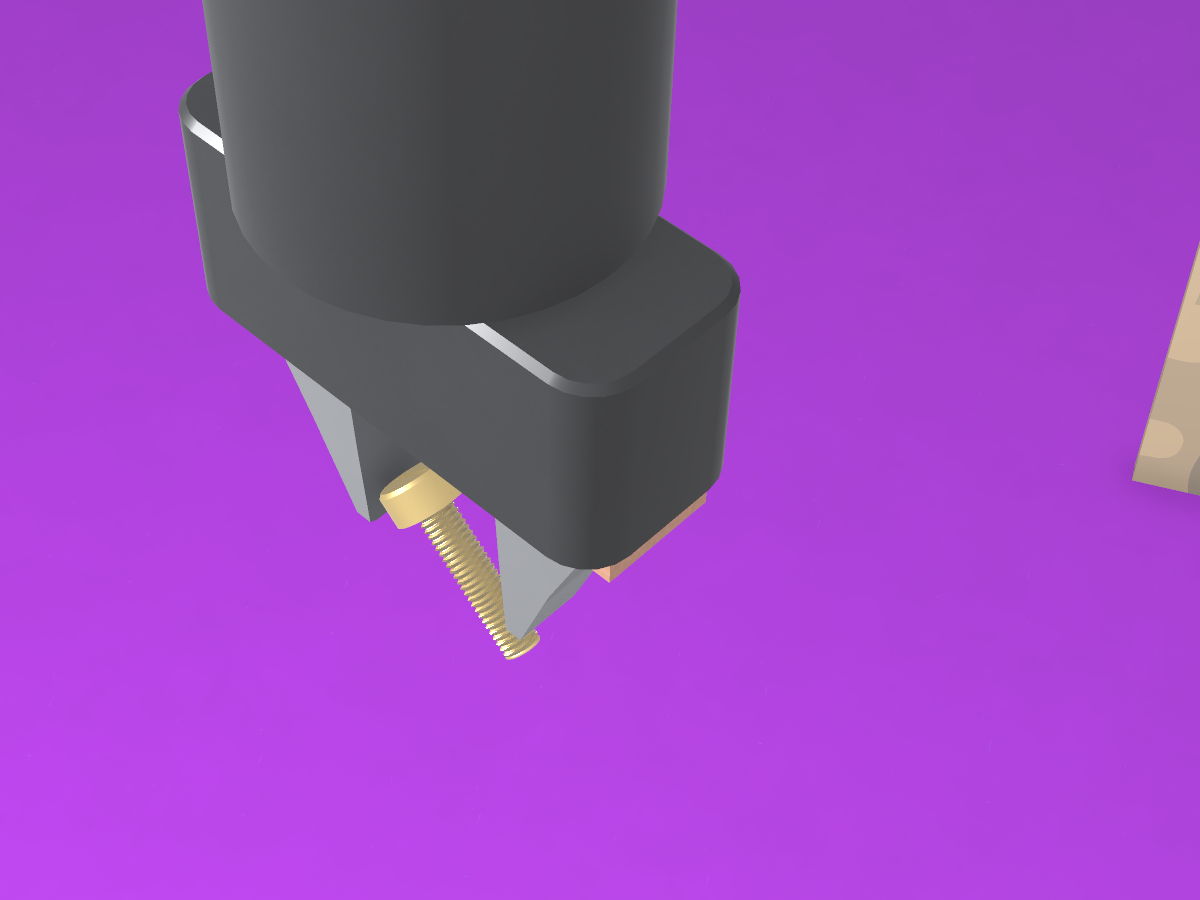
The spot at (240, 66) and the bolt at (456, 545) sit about 13.1 centimeters from each other.
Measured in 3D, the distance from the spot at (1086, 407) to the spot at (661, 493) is 165.5 centimeters.
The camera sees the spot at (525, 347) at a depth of 30.8 centimeters.
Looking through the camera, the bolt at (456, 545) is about 39.6 centimeters away.
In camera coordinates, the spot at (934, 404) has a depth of 193.2 centimeters.
